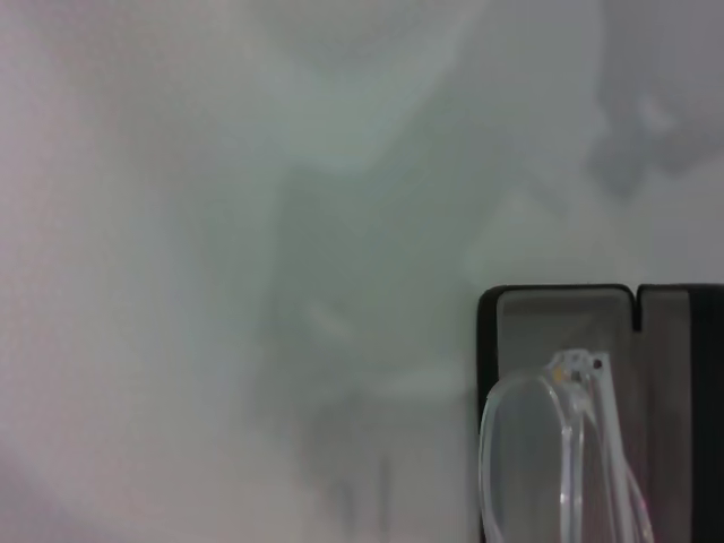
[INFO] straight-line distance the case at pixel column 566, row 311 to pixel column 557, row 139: 0.073 m.
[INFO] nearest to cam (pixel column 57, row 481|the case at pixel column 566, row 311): Pixel column 57, row 481.
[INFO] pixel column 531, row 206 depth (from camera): 0.285 m.
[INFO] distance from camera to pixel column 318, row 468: 0.254 m.
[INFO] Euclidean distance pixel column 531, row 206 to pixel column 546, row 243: 0.017 m.
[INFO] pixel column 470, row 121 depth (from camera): 0.277 m.
